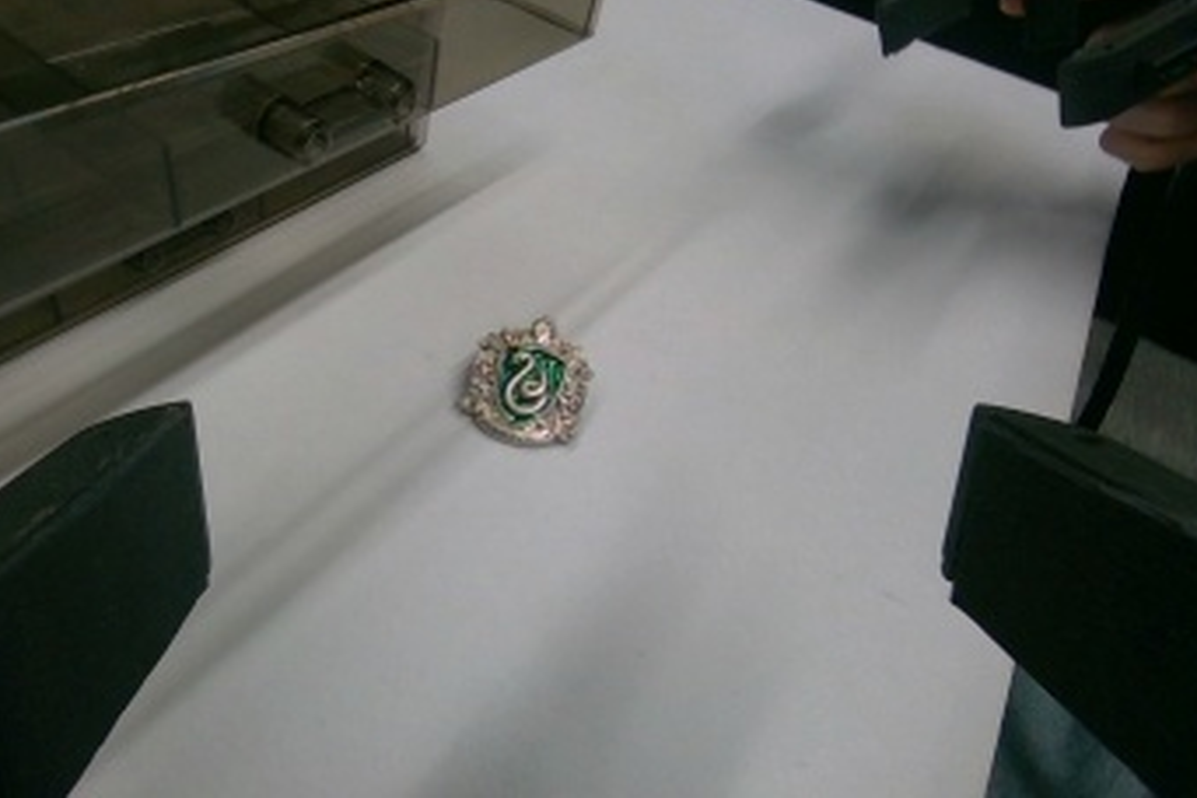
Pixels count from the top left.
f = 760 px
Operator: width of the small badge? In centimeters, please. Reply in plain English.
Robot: The small badge: about 3.3 cm.
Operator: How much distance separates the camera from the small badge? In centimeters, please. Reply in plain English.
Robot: Around 21.6 cm.
